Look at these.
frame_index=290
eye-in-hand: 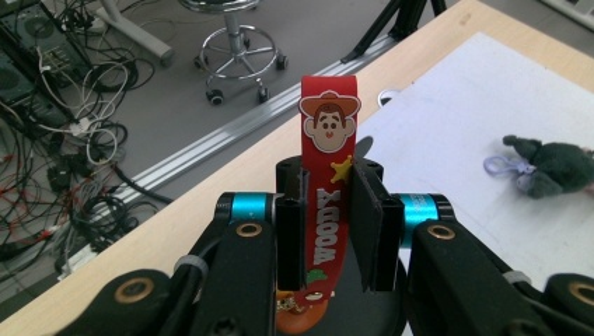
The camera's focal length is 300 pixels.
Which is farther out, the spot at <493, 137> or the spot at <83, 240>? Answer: The spot at <83, 240>, I'd say.
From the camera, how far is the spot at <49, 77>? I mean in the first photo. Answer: Estimated at 116.6 centimeters.
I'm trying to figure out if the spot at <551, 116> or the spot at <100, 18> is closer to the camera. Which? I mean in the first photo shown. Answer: The spot at <551, 116>.
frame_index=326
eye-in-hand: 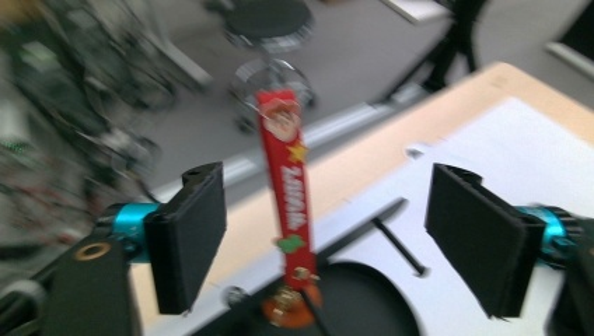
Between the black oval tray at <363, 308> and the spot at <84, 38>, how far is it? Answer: Around 139.0 centimeters, point to point.
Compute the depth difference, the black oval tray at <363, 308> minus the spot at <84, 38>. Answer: -83.4 centimeters, approximately.
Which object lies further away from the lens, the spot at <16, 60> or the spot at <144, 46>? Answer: It would be the spot at <144, 46>.
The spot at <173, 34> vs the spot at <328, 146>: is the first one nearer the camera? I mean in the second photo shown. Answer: No.
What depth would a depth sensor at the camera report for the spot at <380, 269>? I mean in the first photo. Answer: Roughly 7.7 centimeters.
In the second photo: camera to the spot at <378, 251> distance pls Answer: About 37.9 centimeters.
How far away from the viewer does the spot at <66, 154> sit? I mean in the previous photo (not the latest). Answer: Maybe 109.2 centimeters.
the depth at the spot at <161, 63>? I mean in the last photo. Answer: The depth is 154.0 centimeters.
